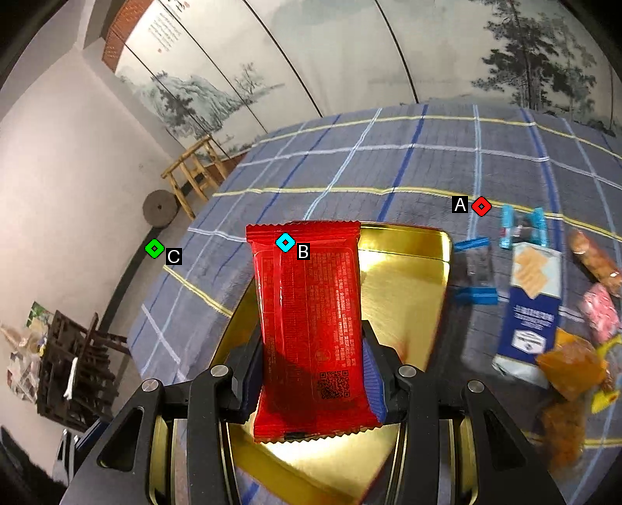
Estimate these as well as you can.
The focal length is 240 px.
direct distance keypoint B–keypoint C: 308 cm.
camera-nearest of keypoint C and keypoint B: Keypoint B.
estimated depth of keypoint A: 21 cm.
